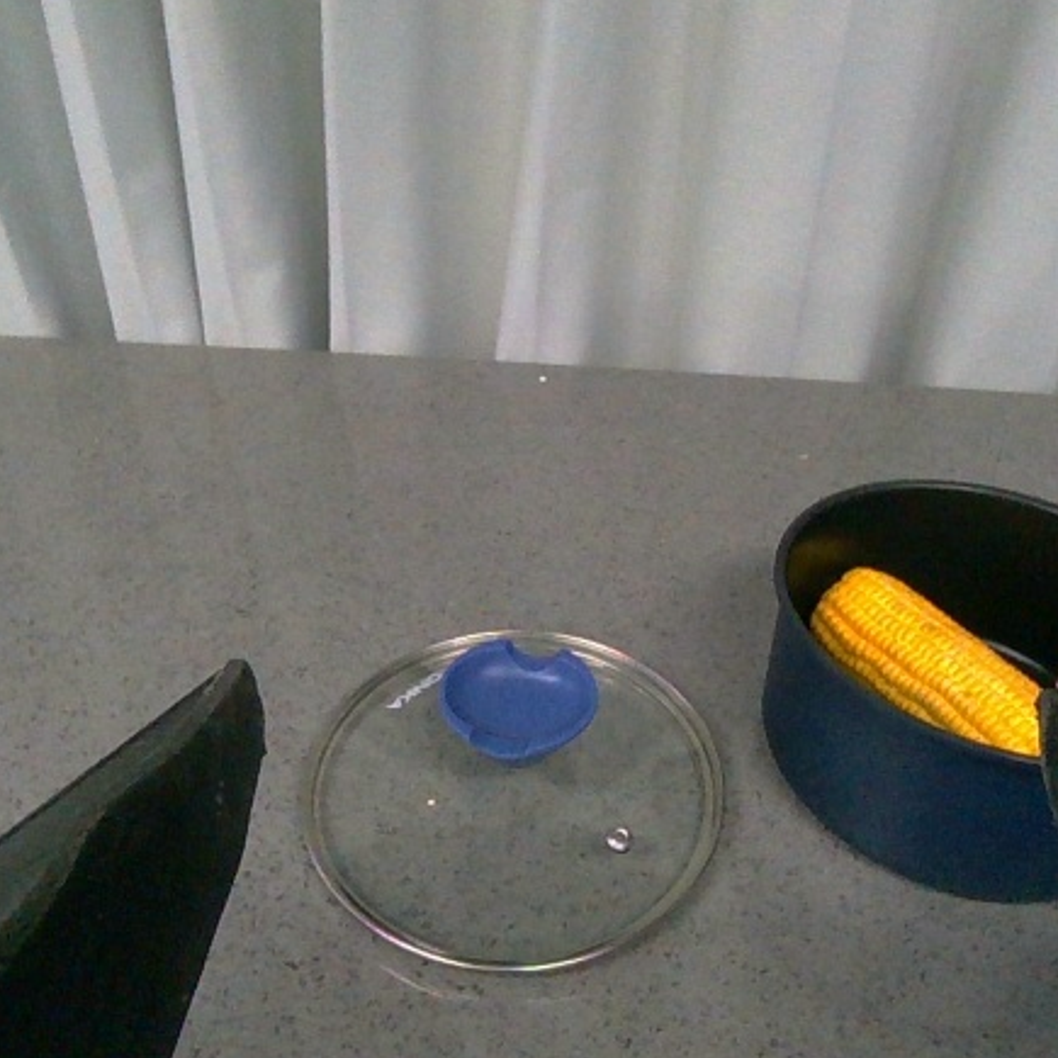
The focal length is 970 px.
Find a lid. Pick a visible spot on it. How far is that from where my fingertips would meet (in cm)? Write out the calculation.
Where the fingertips would meet: pixel (638, 702), depth ≈ 10.2 cm
Lid: pixel (511, 801), depth ≈ 38.9 cm
Ahead = object depth − fingertip depth = 38.9 − 10.2 = 28.7 cm
Right of the fingertips ≈ -2.5 cm
Down from the fingertips ≈ 10.0 cm
Straight-line distance = √(ahead² + right² + down²) = √(28.7² + (-2.5)² + 10.0²) = 30.5 cm
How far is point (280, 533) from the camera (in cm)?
55.3
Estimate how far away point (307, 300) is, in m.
0.748
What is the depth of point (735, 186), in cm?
66.3
